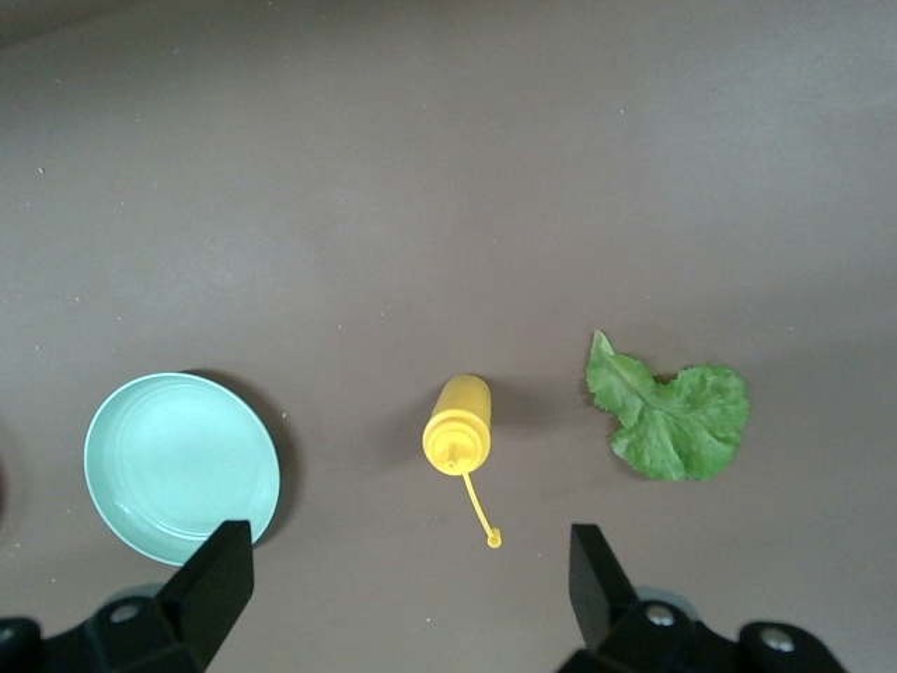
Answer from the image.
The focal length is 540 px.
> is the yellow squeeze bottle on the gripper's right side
yes
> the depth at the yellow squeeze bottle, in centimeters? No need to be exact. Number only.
37
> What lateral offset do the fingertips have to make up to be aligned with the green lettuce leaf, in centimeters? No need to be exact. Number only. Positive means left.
-22
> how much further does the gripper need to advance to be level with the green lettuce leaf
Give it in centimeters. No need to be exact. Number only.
32
